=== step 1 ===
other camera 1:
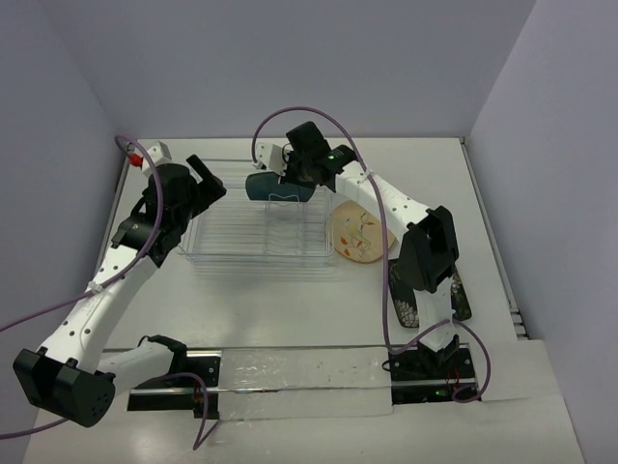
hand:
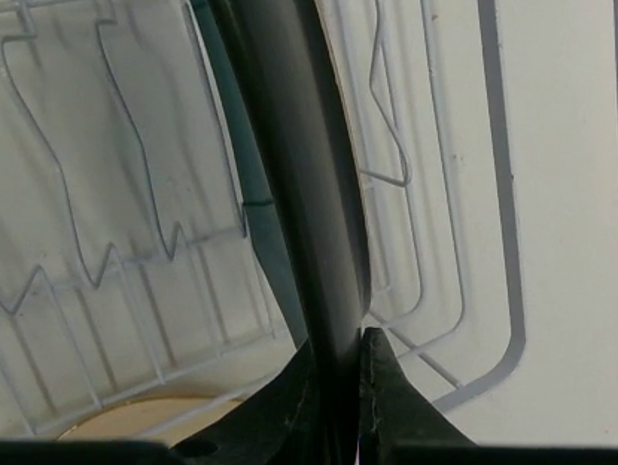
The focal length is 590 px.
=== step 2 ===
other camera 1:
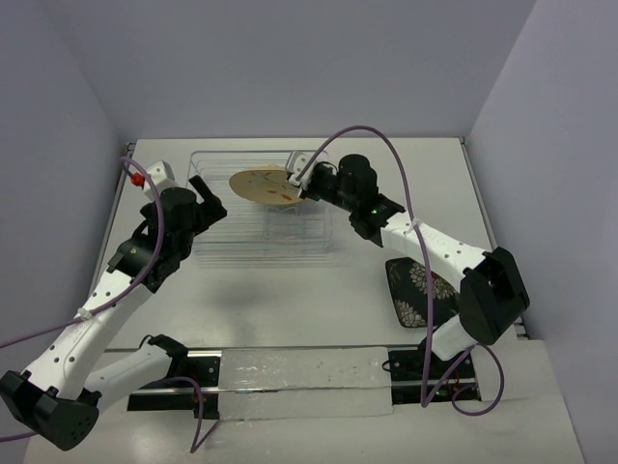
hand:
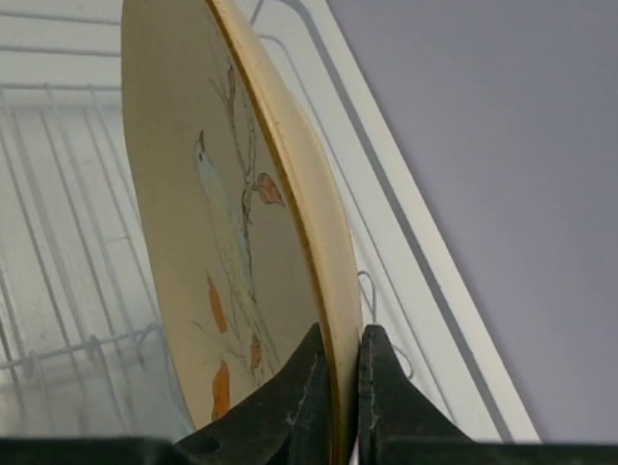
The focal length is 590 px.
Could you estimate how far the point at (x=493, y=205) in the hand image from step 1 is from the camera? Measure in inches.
15 inches.
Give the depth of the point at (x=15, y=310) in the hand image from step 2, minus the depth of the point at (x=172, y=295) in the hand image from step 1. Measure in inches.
3 inches.
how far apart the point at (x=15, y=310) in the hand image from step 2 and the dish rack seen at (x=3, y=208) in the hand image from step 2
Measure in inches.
3 inches.
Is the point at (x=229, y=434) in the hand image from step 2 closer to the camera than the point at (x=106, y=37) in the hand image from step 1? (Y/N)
Y.
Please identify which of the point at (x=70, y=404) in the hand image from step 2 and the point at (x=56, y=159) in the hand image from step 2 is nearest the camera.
The point at (x=70, y=404) in the hand image from step 2.
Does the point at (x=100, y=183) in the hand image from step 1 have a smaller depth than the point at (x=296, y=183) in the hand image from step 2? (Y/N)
N.
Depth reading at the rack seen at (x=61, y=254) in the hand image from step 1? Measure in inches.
11 inches.
